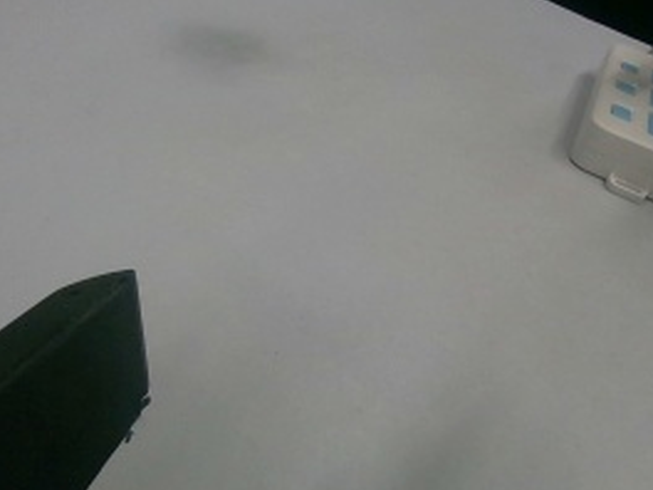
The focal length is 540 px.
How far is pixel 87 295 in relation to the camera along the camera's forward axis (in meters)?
0.084

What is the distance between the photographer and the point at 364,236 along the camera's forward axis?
0.233m

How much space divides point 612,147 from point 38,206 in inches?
11.22

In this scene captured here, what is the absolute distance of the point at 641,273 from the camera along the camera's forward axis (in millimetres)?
250

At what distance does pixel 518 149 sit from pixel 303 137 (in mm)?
130

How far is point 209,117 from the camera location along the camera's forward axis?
27.7cm

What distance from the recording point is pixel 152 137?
256mm

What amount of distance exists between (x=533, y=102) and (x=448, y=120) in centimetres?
8.4

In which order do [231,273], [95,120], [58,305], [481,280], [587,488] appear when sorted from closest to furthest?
[58,305]
[587,488]
[231,273]
[481,280]
[95,120]

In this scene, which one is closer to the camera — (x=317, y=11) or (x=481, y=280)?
(x=481, y=280)

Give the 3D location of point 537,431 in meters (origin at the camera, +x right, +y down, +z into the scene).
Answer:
(0.072, 0.063, 0.177)

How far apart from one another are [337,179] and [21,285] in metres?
0.138

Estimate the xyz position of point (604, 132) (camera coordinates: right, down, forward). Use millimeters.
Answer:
(156, -63, 291)

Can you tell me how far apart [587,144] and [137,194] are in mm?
242

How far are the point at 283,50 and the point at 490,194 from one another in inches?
6.49

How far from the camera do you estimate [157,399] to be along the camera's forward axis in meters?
0.163

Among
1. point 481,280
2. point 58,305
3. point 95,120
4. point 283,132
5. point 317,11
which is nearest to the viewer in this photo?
point 58,305

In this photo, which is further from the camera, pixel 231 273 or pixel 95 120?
pixel 95 120

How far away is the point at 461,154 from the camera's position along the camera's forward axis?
29.7 centimetres

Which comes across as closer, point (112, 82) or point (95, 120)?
point (95, 120)

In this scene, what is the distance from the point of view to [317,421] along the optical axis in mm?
167

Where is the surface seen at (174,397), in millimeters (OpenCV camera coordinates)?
(-46, 46, 165)

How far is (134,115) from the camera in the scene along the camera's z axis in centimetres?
26.6
